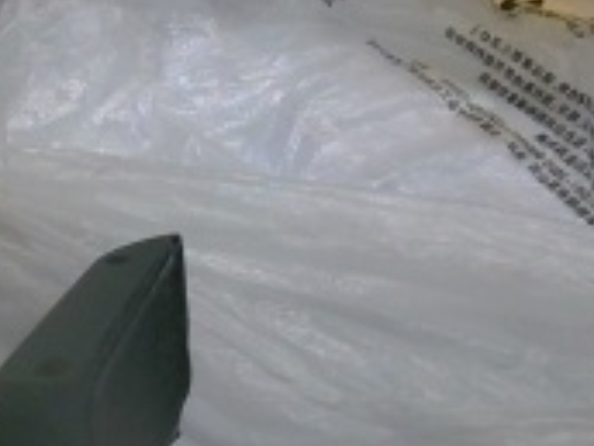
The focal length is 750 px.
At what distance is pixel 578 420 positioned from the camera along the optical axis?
14.6 centimetres

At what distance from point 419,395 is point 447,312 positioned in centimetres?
1.9

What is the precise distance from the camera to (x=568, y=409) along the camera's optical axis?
0.485 feet

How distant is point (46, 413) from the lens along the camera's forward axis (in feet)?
0.23

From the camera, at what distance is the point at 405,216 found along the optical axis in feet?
0.56

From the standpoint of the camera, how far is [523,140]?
7.54 inches

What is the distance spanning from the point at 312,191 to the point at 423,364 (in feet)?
0.16

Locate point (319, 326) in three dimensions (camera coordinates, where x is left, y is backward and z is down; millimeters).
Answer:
(-5, -166, 23)

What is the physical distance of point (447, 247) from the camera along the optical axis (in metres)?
0.17

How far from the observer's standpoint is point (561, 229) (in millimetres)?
163

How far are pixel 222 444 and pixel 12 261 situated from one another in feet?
0.25

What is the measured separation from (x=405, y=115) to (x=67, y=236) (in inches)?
3.61

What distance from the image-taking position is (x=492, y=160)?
18.9cm

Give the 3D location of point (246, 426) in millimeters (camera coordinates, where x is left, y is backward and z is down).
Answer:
(10, -159, 43)

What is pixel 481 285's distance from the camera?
161 millimetres

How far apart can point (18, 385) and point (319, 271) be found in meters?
0.10

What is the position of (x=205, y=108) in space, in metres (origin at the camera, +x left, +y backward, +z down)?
(0.025, -0.214, -0.032)

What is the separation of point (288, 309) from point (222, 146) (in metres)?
0.06
